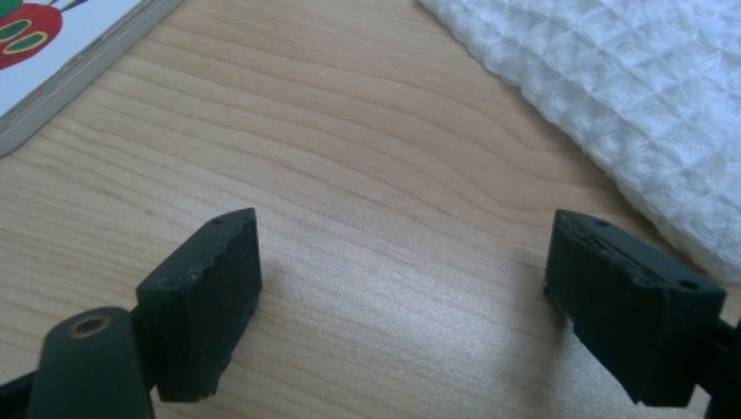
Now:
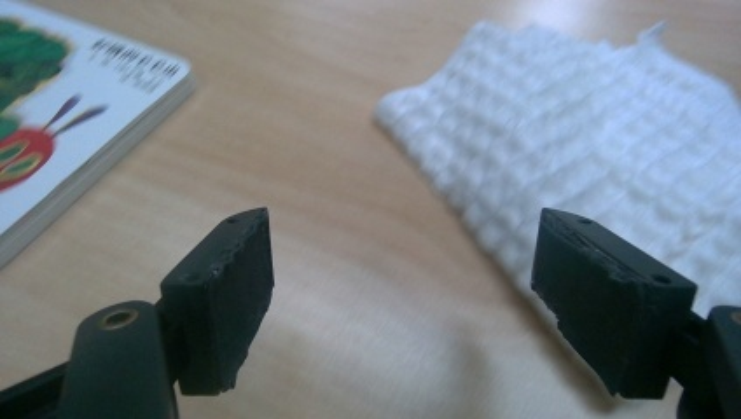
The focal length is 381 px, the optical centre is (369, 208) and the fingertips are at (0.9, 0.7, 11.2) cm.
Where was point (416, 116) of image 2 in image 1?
out of view
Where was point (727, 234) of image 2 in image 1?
out of view
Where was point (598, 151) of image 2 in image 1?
[685, 14]
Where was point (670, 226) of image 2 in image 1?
out of view
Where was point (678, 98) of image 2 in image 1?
out of view
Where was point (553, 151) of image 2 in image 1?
[633, 8]
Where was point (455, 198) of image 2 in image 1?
[510, 76]
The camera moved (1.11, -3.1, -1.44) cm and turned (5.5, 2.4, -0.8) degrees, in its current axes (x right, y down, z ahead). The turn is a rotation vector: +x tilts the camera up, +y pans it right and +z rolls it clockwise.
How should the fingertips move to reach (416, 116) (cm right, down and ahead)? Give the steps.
In image 1: out of view, so can't triangulate
Estimated depth ≈ 18.8 cm
Right of the camera = (x − centre x) × depth / focal length = (416 − 369) × 18.8 / 381 = 2.3 cm
Down from the camera = (y − centre y) × depth / focal length = (116 − 208) × 18.8 / 381 = -4.5 cm
Offset = (right, down, depth) − fingertips = (2.3, -4.5, 18.8) − (0.9, 0.7, 11.2) = (1.4, -5.2, 7.6) cm
Would closing now pinch that exact spot? no
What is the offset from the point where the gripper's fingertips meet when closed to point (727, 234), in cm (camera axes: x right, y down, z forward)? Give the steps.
In image 1: out of view, so can't triangulate
Estimated depth ≈ 14.4 cm
Right of the camera ≈ 13.7 cm
Down from the camera ≈ 1.0 cm
Offset = (right, down, depth) − fingertips = (13.7, 1.0, 14.4) − (0.9, 0.7, 11.2) = (12.8, 0.3, 3.2) cm
Would closing now pinch that exact spot? no
